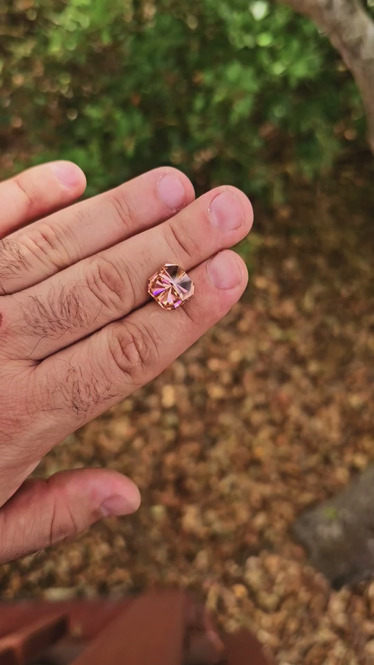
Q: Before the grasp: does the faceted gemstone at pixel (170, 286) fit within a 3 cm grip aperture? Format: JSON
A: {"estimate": true}
